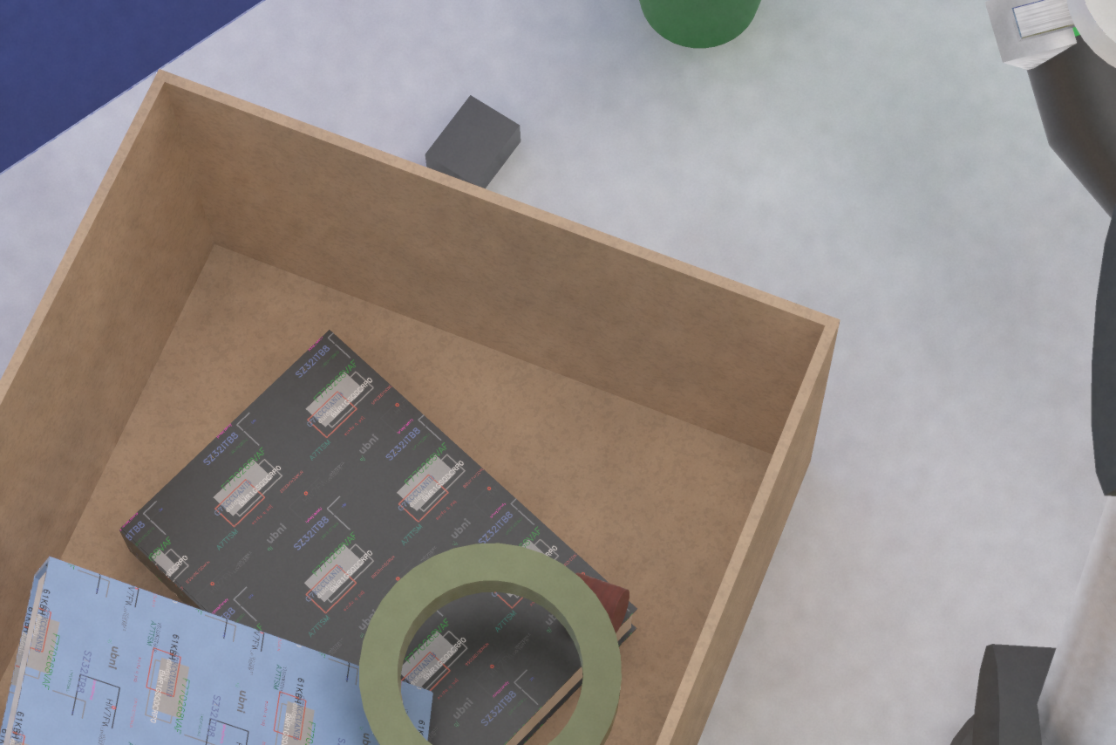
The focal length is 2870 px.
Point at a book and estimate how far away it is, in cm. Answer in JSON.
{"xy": [348, 529], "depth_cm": 125.9}
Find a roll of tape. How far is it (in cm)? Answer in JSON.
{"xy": [490, 577], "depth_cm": 118.3}
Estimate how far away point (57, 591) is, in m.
1.148
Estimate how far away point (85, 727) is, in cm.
112.3
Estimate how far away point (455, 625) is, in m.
1.242
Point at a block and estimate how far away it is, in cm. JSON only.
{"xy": [474, 144], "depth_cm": 134.4}
